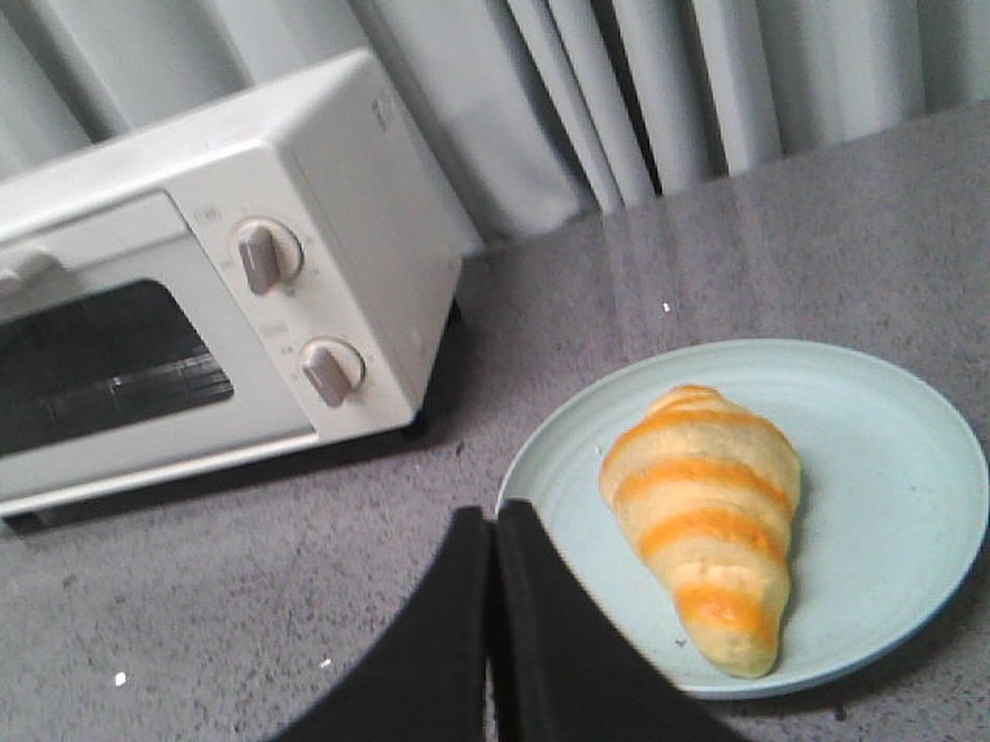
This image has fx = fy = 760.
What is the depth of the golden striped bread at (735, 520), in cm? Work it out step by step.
Physical size ≈ 7.1 cm
Opposite edges: (655, 572), (798, 481)
Size in pixels = √((798 − 655)² + (572 − 481)²) = 169 px
Distance = focal length × physical size / size in pixels = 760 × 7.1 / 169 = 31.9 cm
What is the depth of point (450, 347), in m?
0.566
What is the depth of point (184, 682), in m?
0.373
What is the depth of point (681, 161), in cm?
66.0
